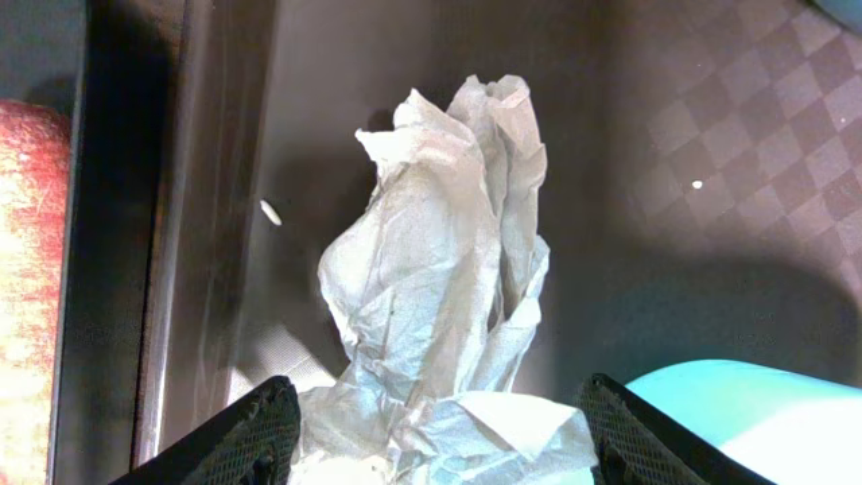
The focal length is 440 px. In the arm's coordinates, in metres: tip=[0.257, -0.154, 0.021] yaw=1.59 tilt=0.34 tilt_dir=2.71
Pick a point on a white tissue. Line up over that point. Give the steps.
White tissue: pixel (435, 267)
Spot straight below the gripper: (429, 398)
Gap right in the image ≈ 0.002 m
Gap up in the image ≈ 0.028 m
Image right, in the arm's axes = (cos(yaw), sin(yaw)) = (cos(1.59), sin(1.59)) = (-0.019, 1.000)
Image up, in the arm's axes = (-sin(yaw), cos(yaw)) = (-1.000, -0.019)
Move = gap right × image right + gap up × image up = 0.002 × (-0.019, 1.000) + 0.028 × (-1.000, -0.019) = (-0.028, 0.001) m
New position = tip + move = (0.257, -0.154) + (-0.028, 0.001) = (0.229, -0.153) m
Length of the move = √((-0.028)² + 0.001²) = 0.028 m
Lined up already (within 0.02 m)? 0.028 ≥ 0.02, so no
